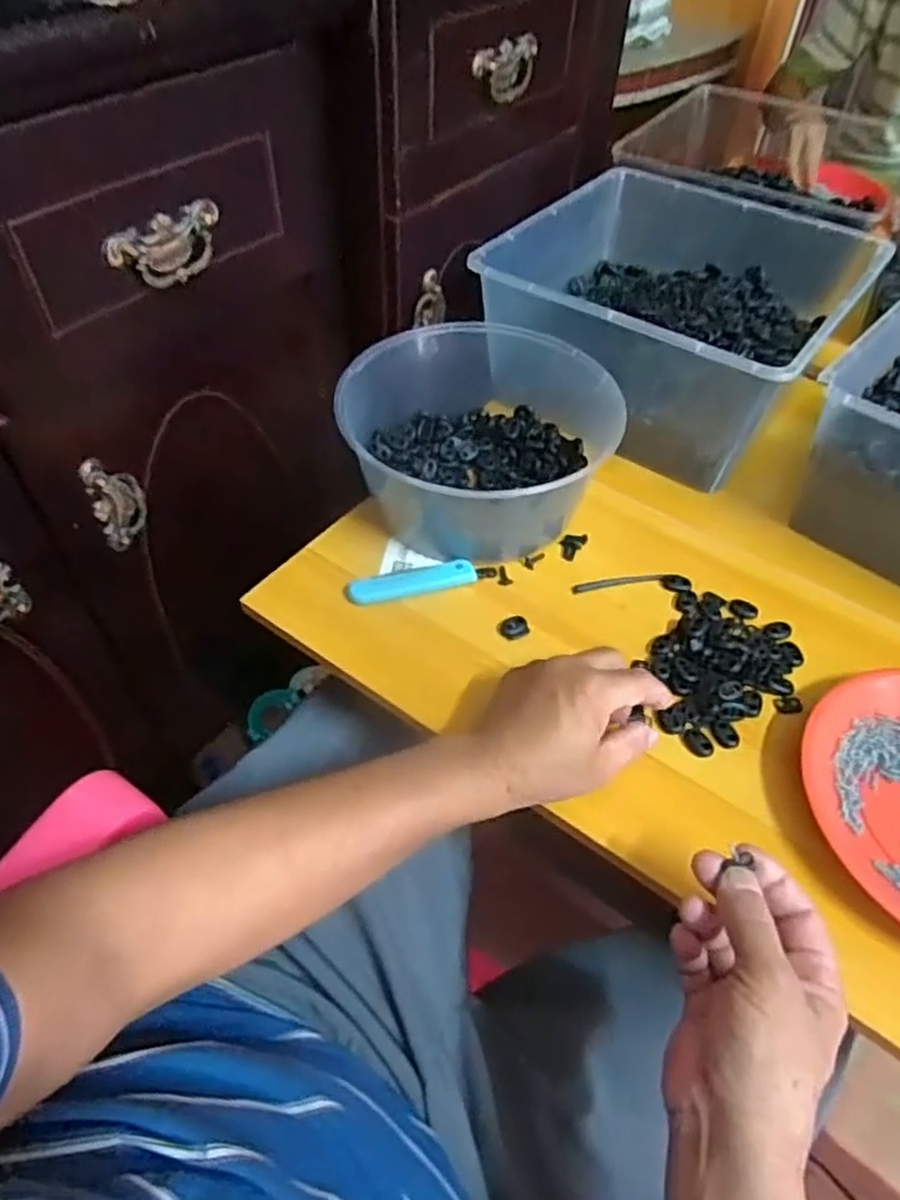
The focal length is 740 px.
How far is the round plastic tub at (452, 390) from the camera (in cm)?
62.8
